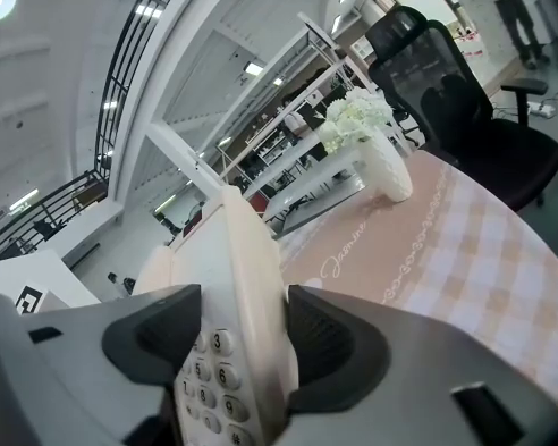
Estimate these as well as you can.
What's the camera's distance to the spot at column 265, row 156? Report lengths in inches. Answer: 262.8 in
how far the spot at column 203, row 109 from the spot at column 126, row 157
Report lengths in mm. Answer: 1972 mm
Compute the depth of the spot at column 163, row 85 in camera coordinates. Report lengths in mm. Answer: 1260 mm
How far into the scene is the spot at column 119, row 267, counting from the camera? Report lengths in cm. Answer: 305.3 cm
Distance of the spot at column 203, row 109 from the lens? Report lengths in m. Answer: 2.988 m
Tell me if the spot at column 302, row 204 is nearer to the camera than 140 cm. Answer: no
